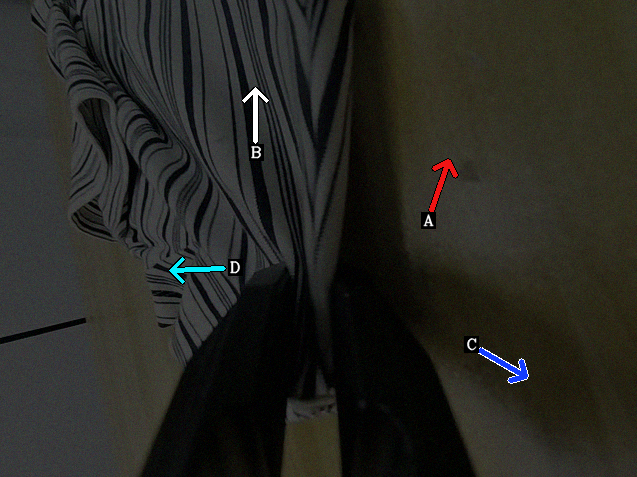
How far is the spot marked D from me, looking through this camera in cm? The distance from the camera to the spot marked D is 17.2 cm.
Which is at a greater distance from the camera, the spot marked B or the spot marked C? Of the pair the spot marked B and the spot marked C, the one farther out is the spot marked B.
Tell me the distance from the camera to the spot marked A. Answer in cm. The camera is separated from the spot marked A by 7.0 cm.
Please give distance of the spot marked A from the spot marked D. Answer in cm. The spot marked A and the spot marked D are 15.7 cm apart.
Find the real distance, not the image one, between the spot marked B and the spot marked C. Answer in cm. A straight line from the spot marked B to the spot marked C would be 10.6 cm long.
